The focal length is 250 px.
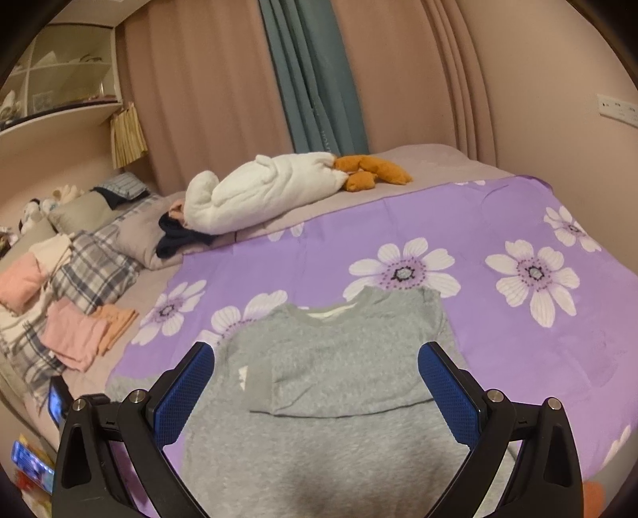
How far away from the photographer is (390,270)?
0.492 meters

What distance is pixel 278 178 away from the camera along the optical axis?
27.17 inches

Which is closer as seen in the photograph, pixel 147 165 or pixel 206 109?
pixel 206 109

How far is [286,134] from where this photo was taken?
1.244 metres

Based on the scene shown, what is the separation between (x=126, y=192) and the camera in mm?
1033

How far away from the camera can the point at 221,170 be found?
1.385 m

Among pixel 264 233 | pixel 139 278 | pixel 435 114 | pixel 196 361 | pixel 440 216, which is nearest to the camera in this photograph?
pixel 196 361

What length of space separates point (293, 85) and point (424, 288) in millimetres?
1307

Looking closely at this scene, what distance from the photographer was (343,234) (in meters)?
0.645

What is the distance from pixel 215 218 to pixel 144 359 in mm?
443

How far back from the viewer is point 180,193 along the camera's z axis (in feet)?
3.904

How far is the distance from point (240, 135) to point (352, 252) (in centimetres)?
117.5

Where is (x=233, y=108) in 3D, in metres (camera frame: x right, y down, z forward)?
(-0.507, -0.990, 1.166)

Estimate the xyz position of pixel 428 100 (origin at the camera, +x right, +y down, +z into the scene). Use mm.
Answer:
(642, -1010, 1063)

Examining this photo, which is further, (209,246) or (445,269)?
(209,246)

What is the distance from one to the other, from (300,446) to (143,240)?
96.4cm

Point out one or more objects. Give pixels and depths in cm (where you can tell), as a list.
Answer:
- purple flowered blanket [498, 339]: 28.0 cm
- phone [58, 405]
- white plush toy [255, 191]: 66.9 cm
- dark garment [179, 235]: 74.9 cm
- small grey sweater [330, 383]: 30.6 cm

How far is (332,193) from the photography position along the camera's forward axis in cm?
79.7
